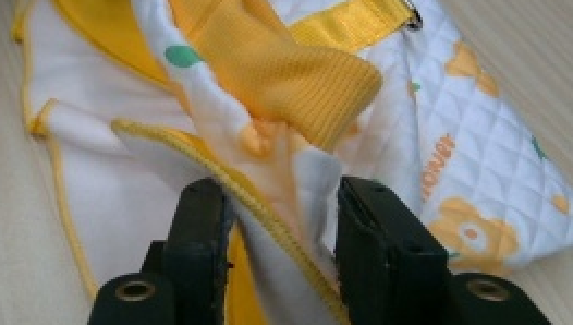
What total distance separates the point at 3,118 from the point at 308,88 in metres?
0.15

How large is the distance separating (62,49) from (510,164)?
182mm

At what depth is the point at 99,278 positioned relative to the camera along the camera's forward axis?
0.16 meters

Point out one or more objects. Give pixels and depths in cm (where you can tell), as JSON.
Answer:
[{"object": "metal ring", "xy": [406, 5]}, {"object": "garment", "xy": [458, 121], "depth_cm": 17.1}]

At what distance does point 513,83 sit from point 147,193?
16.7 centimetres

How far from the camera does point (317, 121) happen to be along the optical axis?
3.70 inches

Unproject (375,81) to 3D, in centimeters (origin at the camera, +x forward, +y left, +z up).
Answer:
(9.8, -1.8, 1.6)

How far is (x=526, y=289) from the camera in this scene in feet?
0.58

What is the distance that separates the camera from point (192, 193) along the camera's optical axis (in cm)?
9.3

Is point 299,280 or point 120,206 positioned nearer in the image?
point 299,280

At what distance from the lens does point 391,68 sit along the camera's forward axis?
161 mm

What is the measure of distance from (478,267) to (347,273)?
0.246 feet

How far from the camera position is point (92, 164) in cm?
17.5

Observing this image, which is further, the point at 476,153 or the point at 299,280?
the point at 476,153

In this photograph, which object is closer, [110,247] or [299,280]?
[299,280]

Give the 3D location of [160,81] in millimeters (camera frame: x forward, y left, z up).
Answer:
(192, 52, 33)

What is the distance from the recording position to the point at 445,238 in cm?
14.4

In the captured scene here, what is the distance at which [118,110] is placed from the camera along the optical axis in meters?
0.19
